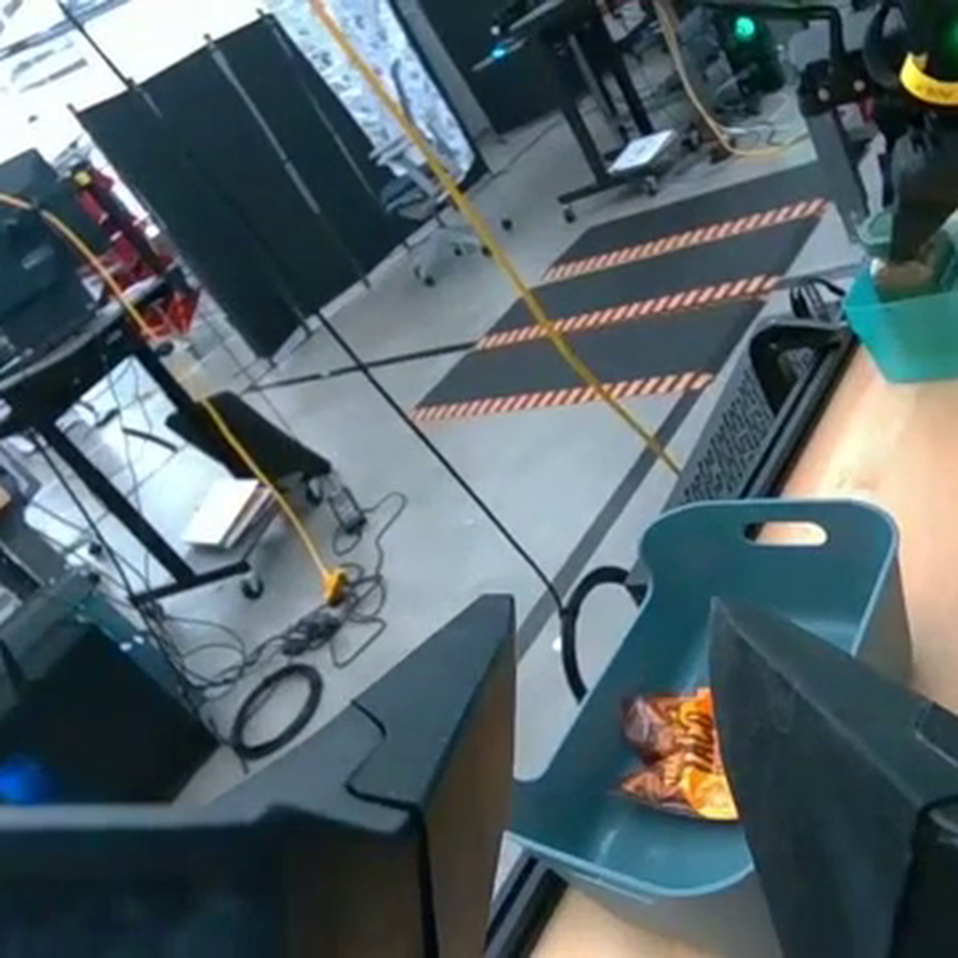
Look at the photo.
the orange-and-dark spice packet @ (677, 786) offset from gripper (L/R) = right 0.054 metres
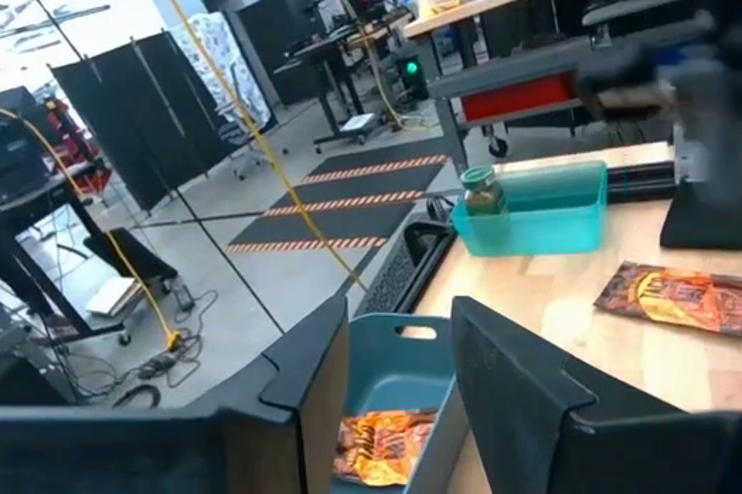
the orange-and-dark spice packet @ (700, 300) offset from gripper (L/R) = right 0.307 metres
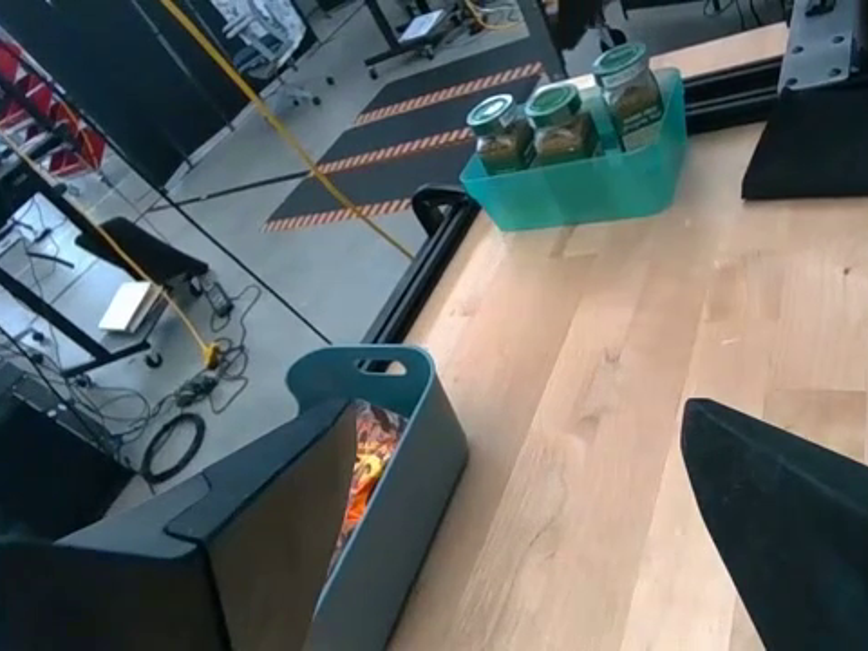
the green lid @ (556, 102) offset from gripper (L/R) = right 0.065 metres
